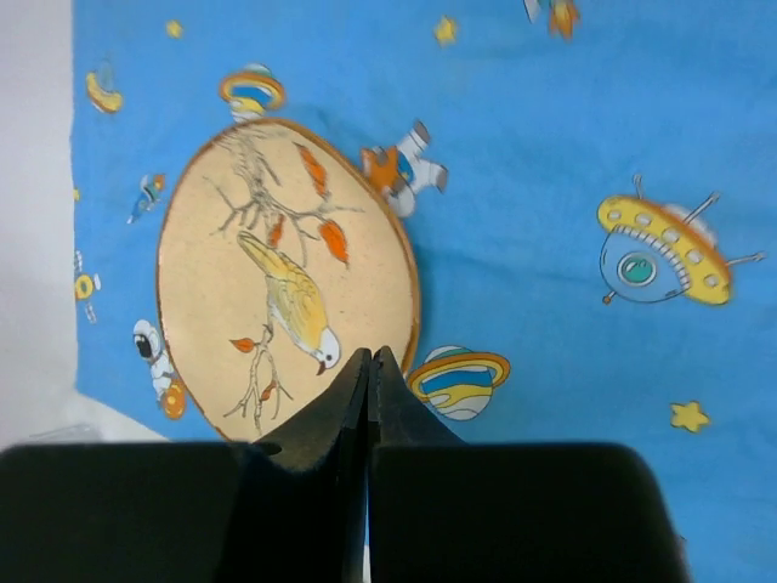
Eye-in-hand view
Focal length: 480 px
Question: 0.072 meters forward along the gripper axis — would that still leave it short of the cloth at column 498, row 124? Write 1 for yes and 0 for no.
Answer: 1

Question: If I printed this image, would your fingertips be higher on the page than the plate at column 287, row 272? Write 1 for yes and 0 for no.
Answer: 0

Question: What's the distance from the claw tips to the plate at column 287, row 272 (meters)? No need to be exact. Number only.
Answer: 0.15

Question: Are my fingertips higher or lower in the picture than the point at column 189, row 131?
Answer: lower

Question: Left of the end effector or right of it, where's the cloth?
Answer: right

